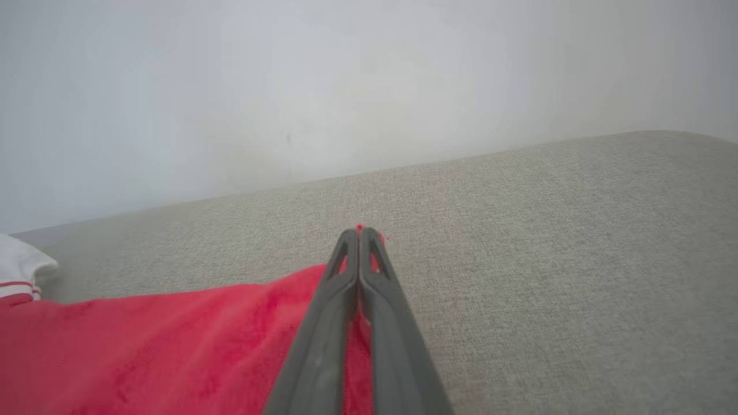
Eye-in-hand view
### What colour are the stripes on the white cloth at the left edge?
Red

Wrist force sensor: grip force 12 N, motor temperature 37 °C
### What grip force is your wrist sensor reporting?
My wrist sensor is reporting a grip force of 12 N.

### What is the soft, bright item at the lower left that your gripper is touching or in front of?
It is a piece of red fabric.

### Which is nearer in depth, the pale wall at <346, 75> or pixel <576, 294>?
Pixel <576, 294>, I think.

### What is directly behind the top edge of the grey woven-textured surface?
A pale wall

